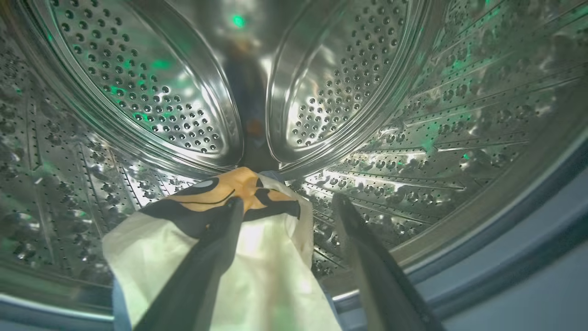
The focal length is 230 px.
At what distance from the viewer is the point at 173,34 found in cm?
26.6

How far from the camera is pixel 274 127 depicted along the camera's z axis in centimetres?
34.2

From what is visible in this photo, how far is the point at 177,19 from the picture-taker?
0.837 feet

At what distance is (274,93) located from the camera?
315 mm

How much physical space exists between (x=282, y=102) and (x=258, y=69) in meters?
0.055

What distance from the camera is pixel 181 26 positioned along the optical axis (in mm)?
260

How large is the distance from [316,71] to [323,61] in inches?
0.63

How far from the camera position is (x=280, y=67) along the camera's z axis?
0.977 ft

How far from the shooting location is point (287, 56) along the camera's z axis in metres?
0.291

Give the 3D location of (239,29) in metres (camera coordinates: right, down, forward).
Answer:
(-0.069, -0.181, 0.265)

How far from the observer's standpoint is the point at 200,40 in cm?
27.1

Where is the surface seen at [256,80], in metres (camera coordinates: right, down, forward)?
(-0.055, -0.132, 0.301)

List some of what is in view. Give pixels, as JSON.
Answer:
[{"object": "cream garment", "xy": [271, 266]}, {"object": "drum", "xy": [137, 83]}]
